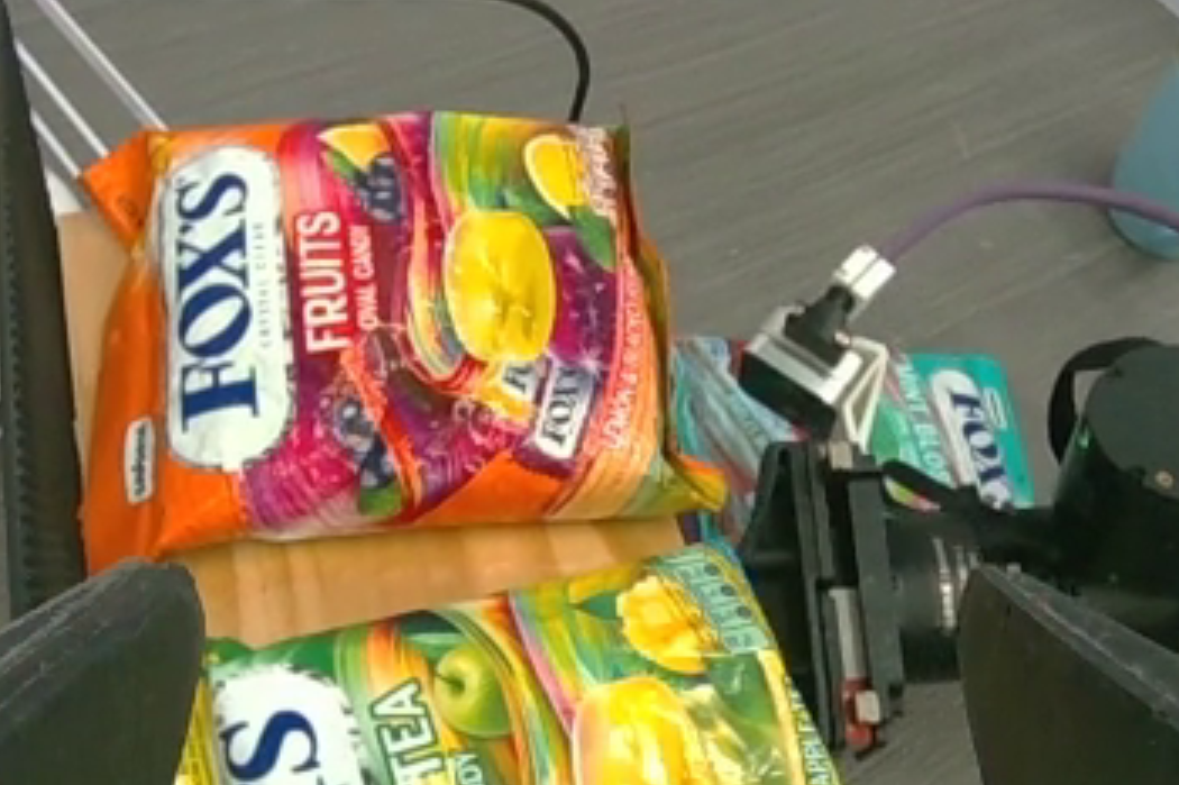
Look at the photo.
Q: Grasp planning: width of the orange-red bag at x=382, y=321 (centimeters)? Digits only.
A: 14.8
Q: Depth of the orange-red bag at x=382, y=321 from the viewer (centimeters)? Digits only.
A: 33.2
